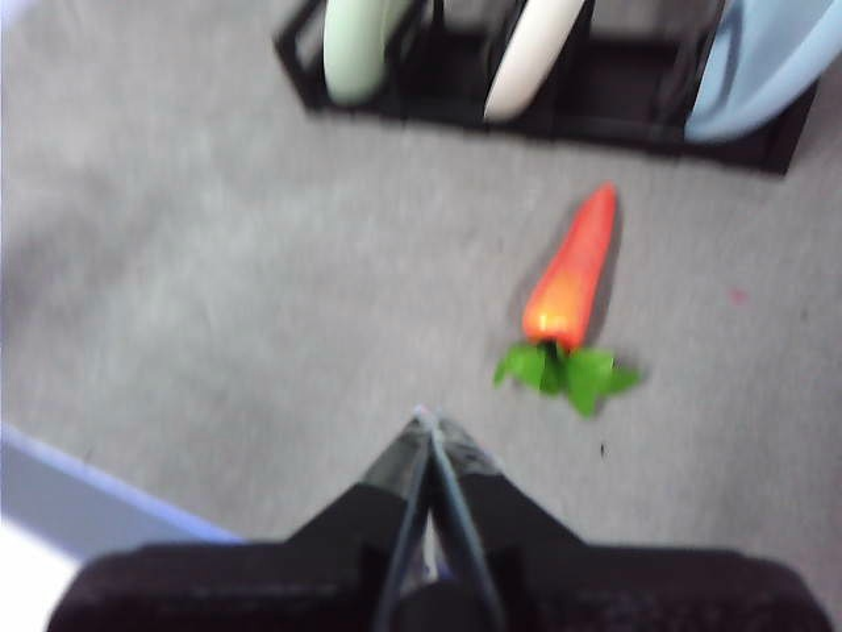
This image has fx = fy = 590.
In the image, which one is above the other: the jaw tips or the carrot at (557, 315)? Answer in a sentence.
In the image, the carrot at (557, 315) is above the jaw tips.

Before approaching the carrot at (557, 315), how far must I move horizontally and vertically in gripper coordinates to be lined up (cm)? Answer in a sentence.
Shift 7.6 centimeters right and 5.7 centimeters down.

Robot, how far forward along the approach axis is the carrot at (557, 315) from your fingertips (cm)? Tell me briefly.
About 21.6 centimeters, forward only.

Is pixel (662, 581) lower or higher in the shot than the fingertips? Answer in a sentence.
Pixel (662, 581) is lower in the shot.

